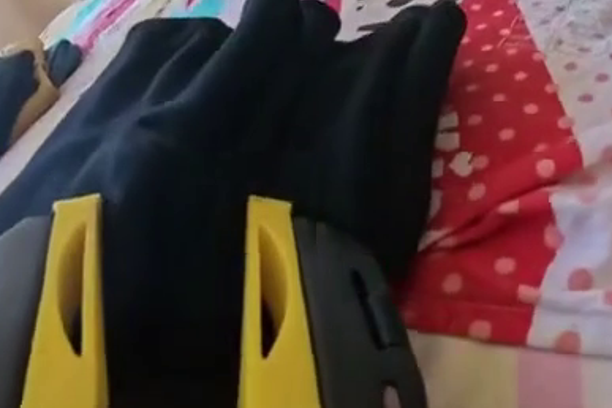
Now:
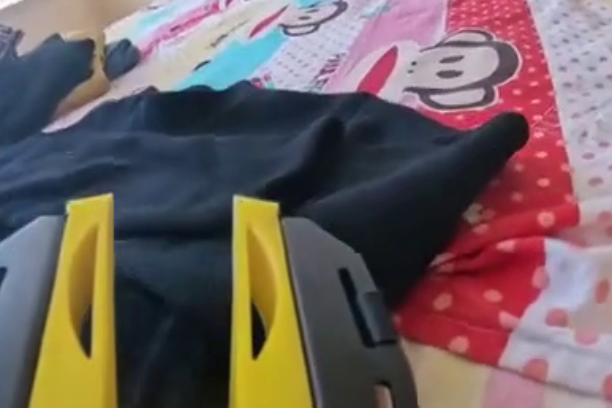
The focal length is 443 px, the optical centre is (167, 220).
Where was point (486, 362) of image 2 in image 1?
[513, 344]
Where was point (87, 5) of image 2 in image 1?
[18, 13]
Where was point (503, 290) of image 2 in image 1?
[515, 257]
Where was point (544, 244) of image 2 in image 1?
[551, 198]
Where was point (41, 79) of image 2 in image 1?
out of view
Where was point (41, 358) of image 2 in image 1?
moved
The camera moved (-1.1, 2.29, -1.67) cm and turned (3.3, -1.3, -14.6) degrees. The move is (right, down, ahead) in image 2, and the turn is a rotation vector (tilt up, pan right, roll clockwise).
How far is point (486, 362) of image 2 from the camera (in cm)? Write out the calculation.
In image 1: (513, 344)
Lens distortion: too large to triangulate
Depth by eye: about 12.0 cm
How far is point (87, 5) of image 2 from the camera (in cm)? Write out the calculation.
In image 1: (18, 13)
Lens distortion: too large to triangulate
Depth by eye: about 205.9 cm
